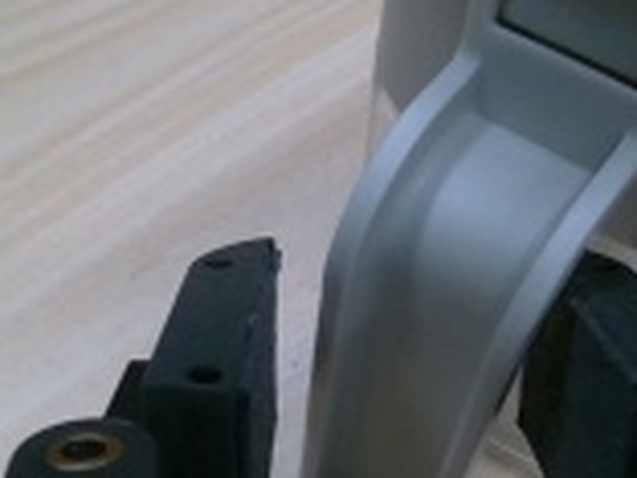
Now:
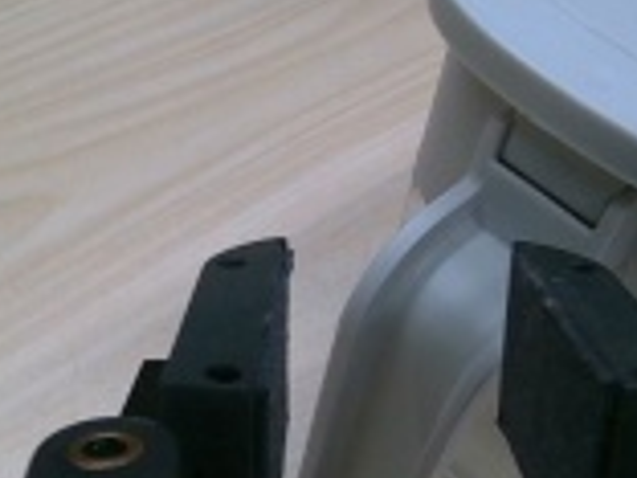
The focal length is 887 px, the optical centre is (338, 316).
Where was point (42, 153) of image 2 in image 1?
out of view
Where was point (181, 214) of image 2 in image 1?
[118, 142]
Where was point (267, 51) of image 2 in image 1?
out of view
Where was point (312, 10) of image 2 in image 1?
out of view
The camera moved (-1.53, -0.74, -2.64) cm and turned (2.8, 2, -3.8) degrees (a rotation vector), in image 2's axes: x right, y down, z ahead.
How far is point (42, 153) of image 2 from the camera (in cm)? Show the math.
Match in image 1: out of view, so can't triangulate
Depth ≈ 24.3 cm
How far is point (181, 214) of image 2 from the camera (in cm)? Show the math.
Match in image 1: (118, 142)
Lens distortion: small
Without the rotation = (118, 142) rotated by (-2.8, -2, 3.8) degrees = (98, 170)
Disparity in x = 98 − 181 = -83 px
Pixels from centre = 98 − 338 = -240 px
Depth = (focal length × move right − pixels from centre × move ahead) ÷ disparity = (887 × (-1.53) − (-240) × (-2.64)) ÷ (-83) = (-1357.11 − 633.6) ÷ (-83) = -1990.71 ÷ (-83) = 24.0 cm
